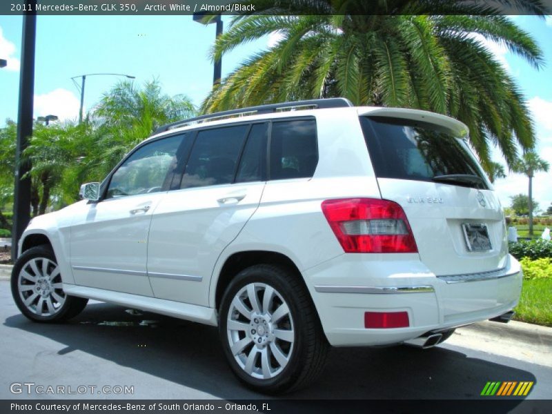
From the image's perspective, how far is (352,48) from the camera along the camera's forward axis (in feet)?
32.2

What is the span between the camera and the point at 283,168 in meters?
3.74

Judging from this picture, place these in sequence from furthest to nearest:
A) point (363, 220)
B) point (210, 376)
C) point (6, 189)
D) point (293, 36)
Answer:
point (6, 189), point (293, 36), point (210, 376), point (363, 220)

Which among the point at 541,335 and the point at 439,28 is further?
the point at 439,28

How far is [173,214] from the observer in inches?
165

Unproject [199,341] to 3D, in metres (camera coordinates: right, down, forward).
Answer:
(-0.71, 1.25, 5.00)

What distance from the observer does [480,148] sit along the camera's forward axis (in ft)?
35.8

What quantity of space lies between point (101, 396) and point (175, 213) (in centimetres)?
141

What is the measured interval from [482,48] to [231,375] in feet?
29.9

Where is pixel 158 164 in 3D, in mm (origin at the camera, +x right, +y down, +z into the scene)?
(-1056, -381, 4805)

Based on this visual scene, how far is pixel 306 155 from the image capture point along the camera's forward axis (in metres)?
3.66

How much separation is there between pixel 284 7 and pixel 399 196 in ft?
28.5

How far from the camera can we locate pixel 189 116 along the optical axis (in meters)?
13.9

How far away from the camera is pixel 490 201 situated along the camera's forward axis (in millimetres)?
3850

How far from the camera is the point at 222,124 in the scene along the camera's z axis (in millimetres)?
4340

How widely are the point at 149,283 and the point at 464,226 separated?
2.46m

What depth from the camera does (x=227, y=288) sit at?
3.71 m

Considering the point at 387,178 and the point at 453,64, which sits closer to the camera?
the point at 387,178

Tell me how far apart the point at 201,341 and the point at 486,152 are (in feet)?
26.9

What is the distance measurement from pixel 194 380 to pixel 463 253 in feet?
6.80

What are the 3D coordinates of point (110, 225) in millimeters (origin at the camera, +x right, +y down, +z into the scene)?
(-1474, 163, 4773)

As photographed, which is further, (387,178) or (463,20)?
(463,20)

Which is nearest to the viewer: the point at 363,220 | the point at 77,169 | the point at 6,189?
the point at 363,220
